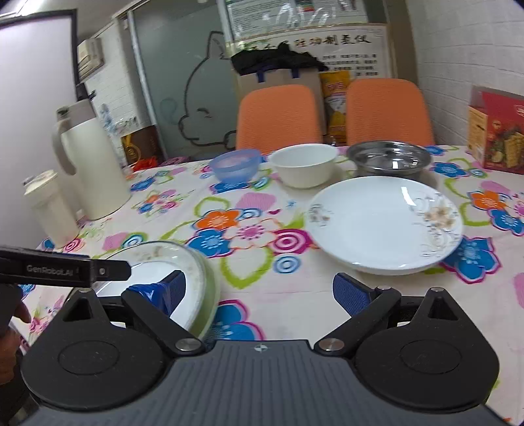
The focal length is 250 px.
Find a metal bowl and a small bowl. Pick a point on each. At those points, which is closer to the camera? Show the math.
Metal bowl: pixel (375, 157), depth ≈ 38.7 cm
Small bowl: pixel (304, 167), depth ≈ 34.5 cm
Depths: 34.5 < 38.7
Closer to the camera: small bowl
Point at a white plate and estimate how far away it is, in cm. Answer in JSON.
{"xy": [384, 225], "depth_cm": 26.7}
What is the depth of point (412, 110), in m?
0.788
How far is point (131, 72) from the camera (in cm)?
148.1
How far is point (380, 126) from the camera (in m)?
0.848
